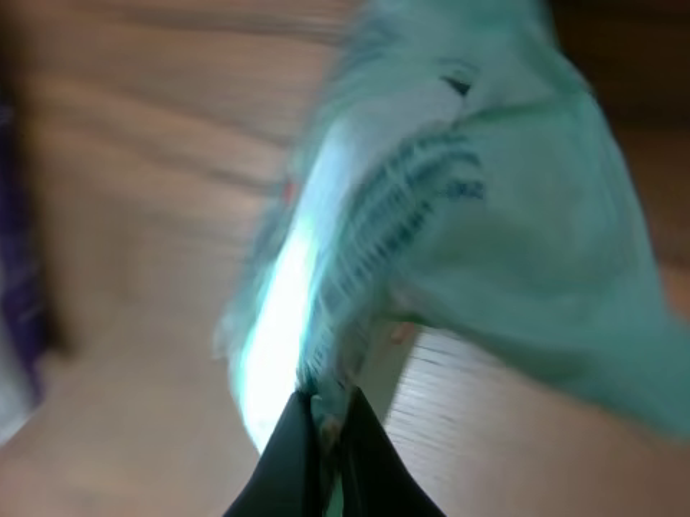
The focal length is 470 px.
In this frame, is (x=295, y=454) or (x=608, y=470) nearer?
(x=295, y=454)

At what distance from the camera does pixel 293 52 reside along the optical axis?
0.323 ft

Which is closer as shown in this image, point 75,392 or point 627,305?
point 627,305

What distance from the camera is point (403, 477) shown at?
0.062 m

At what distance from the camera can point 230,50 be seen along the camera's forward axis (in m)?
0.102

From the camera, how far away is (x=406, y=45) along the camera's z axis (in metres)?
0.089

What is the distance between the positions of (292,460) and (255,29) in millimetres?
85

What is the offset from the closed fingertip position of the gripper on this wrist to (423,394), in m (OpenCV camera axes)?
(0.029, 0.006, 0.045)

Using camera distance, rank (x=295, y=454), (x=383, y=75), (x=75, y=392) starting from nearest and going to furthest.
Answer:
1. (x=295, y=454)
2. (x=383, y=75)
3. (x=75, y=392)

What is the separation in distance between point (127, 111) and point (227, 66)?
0.034 metres

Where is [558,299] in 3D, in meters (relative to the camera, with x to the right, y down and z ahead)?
(0.047, 0.009, 0.106)

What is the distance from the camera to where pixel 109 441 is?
224mm

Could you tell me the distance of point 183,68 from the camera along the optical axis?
0.353 feet

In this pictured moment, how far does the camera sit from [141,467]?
0.227 meters

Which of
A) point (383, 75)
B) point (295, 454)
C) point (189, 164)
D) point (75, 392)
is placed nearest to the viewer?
point (295, 454)

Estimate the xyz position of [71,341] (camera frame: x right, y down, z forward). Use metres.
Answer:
(-0.114, 0.034, 0.187)

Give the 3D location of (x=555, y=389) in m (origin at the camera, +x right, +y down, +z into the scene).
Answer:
(0.054, 0.034, 0.123)

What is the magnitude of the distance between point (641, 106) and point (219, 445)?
18.4 cm

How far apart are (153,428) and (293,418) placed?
15.5 cm

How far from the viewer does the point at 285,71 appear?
0.101 metres

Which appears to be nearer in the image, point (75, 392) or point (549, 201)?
point (549, 201)

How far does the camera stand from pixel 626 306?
0.105 m

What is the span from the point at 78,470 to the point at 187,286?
7.29 inches

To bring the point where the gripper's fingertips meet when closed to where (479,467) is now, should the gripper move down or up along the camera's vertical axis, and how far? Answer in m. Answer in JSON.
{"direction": "down", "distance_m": 0.032}

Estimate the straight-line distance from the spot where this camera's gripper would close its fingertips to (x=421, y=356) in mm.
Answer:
47

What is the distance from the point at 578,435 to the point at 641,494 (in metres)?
0.027

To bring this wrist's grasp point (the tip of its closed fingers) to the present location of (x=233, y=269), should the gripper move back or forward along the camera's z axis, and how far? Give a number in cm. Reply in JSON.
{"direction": "forward", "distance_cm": 4.2}
